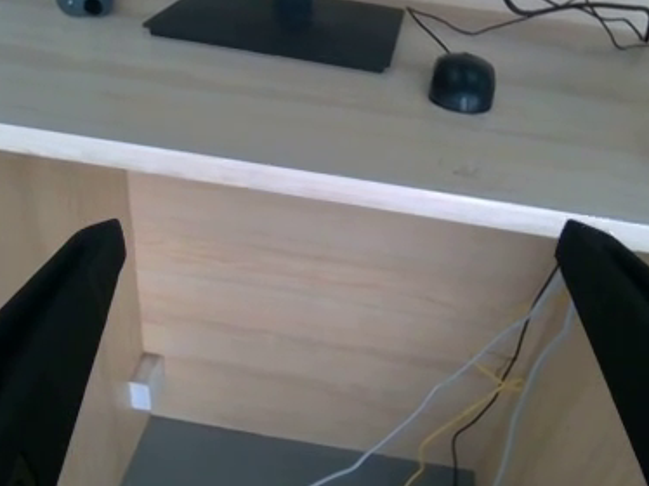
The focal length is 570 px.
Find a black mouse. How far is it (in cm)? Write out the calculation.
Position in the image: (464, 78)
Opposite edges: (432, 76), (493, 89)
Size in pixels = sqrt((493 - 432)^2 + (89 - 76)^2) = 62 px
True size ≈ 4.8 cm
Depth = focal length * true size / size in pixels = 570 * 4.8 / 62 = 44.1 cm
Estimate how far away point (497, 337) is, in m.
0.949
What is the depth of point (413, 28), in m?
0.585
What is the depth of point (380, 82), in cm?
46.0
